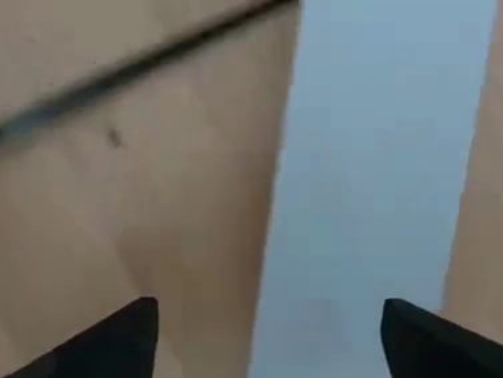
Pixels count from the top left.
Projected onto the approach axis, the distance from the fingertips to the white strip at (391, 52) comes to 0.036 m.
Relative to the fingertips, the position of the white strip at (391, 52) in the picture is higher.
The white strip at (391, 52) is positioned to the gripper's right.
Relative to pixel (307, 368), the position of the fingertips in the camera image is higher.
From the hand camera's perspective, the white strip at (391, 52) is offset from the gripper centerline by 0.063 m up.
